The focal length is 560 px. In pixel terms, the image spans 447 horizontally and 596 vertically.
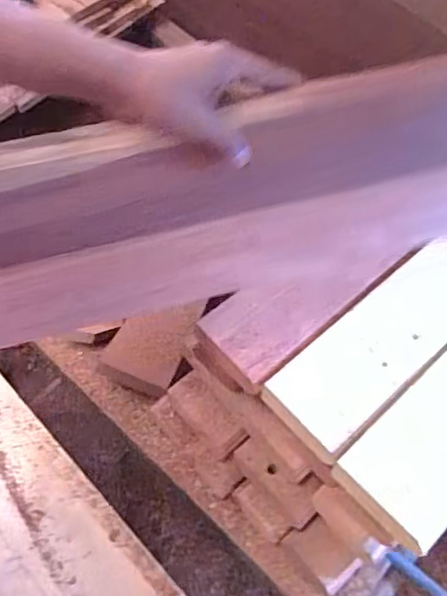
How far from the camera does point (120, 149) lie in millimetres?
423

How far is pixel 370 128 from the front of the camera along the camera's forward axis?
502 mm

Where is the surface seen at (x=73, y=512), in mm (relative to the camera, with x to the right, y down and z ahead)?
(-177, 246, 661)

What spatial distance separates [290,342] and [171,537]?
635mm

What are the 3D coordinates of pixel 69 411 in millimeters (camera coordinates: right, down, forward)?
(-320, 231, 1155)

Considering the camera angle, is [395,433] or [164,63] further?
[395,433]

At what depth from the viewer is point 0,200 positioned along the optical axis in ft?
1.368

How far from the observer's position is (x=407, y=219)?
0.606 meters

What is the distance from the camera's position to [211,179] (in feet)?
1.549

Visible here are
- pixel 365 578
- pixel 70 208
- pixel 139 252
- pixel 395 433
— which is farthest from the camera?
pixel 365 578

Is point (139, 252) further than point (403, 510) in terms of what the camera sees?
No

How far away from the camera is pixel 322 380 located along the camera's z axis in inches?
27.07

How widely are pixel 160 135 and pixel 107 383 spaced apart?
1.741ft

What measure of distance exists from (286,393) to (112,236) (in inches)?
11.84

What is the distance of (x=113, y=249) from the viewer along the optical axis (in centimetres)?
49.7

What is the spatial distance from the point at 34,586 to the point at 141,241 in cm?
39.9

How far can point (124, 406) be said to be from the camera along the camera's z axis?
851mm

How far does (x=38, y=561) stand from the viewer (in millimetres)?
629

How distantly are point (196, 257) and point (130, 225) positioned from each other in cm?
8.6

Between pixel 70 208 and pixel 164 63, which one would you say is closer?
pixel 164 63

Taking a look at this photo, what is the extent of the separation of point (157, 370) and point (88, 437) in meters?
0.391

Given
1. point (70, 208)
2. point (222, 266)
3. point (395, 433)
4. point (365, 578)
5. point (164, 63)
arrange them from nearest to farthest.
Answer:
point (164, 63) → point (70, 208) → point (222, 266) → point (395, 433) → point (365, 578)

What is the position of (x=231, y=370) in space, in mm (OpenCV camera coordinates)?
(7, 84, 700)
